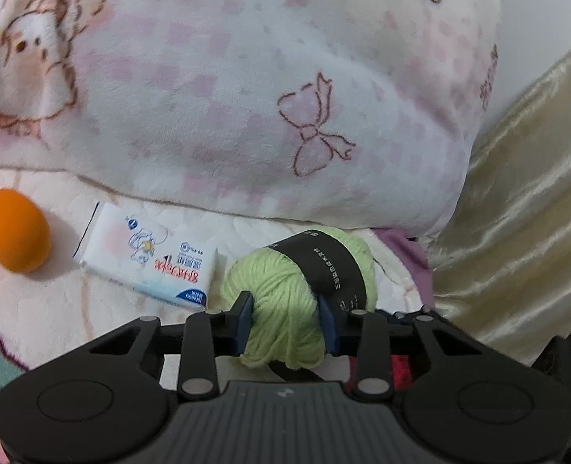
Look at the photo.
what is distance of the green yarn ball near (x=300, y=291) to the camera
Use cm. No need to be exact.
Depth: 16 cm.

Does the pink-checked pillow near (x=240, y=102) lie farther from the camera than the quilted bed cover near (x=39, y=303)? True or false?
true

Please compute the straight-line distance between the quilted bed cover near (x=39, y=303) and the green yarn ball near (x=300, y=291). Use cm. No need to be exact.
Roughly 14 cm in a straight line.

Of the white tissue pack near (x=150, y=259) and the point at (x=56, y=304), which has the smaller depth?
The point at (x=56, y=304) is closer to the camera.

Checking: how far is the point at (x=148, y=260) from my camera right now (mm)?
It's about 167 mm away.

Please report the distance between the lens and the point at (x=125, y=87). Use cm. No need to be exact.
The camera is 15 cm from the point at (x=125, y=87).

